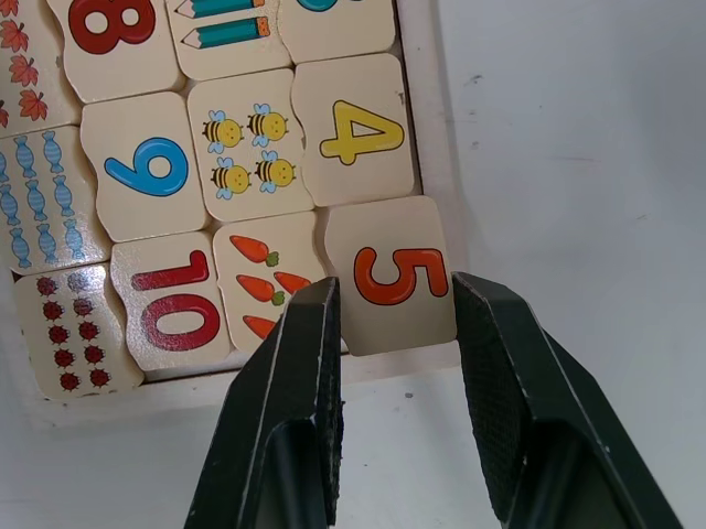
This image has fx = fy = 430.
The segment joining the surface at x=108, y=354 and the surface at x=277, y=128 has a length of 0.078 m.
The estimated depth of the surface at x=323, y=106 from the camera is 0.107 m.
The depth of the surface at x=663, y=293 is 0.117 m.
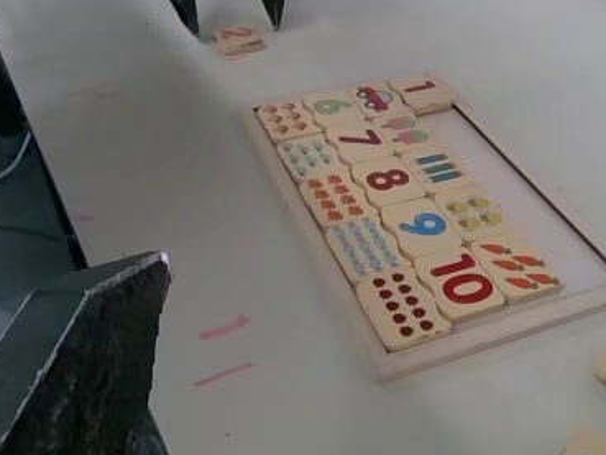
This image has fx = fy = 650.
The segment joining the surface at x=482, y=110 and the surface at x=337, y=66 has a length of 0.099 m.
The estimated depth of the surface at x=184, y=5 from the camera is 0.435 m.
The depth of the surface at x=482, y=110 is 0.369 m.
